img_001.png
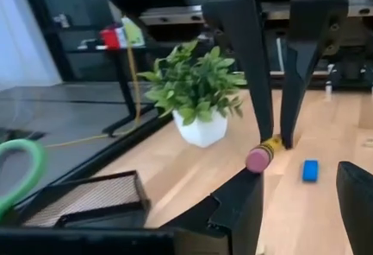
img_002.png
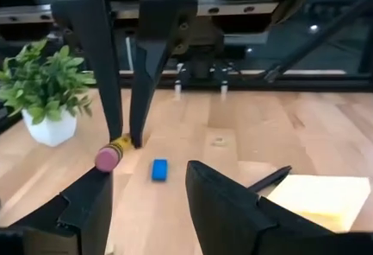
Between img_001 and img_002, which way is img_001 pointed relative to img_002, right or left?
left

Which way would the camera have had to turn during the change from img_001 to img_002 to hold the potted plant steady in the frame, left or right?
left

